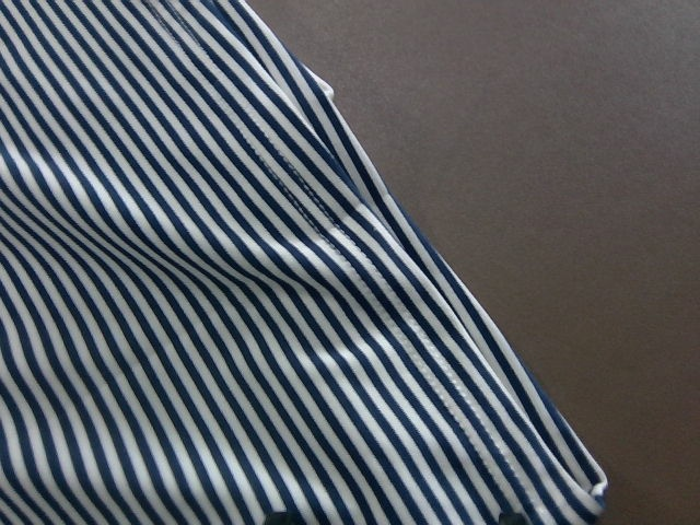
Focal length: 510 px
Given the point at column 489, row 464 and the point at column 354, row 167, return the one closer to the camera. point at column 489, row 464
What's the range from the camera to the point at column 101, row 410 in centimetres? Leave out the unit. 17.1
What's nearer the camera in this picture, the point at column 532, row 464 or the point at column 468, row 21? point at column 532, row 464
the depth at the point at column 418, row 416 in centimetres? Leave out the unit. 16.1
Find the distance between the point at column 559, row 210 and the camera. Use centimetres. Leave out the unit. 18.2
